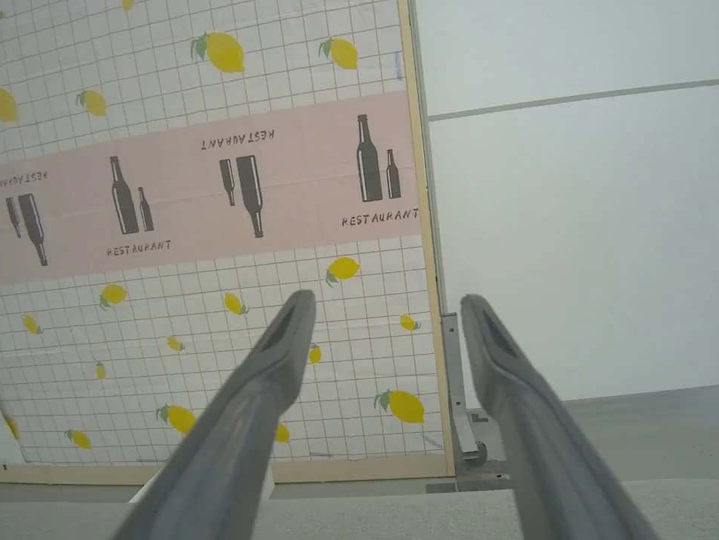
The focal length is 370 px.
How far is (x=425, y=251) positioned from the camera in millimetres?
829

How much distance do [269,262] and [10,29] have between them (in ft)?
2.797

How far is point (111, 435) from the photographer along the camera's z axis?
1037 mm

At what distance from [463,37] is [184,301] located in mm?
961

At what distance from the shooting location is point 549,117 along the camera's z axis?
90.4cm

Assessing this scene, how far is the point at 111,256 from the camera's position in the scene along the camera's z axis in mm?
932

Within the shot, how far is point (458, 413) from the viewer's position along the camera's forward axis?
1026mm

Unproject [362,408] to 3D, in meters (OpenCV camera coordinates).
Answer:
(0.010, 0.339, 0.907)

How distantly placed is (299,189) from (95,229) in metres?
0.529

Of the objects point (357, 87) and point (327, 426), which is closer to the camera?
point (357, 87)

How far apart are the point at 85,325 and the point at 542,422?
1.187 meters

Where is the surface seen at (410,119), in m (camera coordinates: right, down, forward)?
(0.111, -0.325, 0.794)

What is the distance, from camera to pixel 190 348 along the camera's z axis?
94.8 centimetres

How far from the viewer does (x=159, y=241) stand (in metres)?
0.909

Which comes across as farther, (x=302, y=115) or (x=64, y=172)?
(x=64, y=172)

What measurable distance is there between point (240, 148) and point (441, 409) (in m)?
0.767

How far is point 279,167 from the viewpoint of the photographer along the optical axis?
84.4cm

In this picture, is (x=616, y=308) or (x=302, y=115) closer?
(x=302, y=115)

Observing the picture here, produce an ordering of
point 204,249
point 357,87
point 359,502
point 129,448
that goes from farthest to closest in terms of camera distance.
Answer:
point 129,448 > point 204,249 > point 357,87 > point 359,502

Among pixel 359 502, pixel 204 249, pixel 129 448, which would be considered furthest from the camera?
pixel 129 448

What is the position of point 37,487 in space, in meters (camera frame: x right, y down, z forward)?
(-0.984, 0.664, 1.120)

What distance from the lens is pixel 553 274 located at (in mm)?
959

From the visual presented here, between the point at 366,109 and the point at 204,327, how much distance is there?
2.121 feet
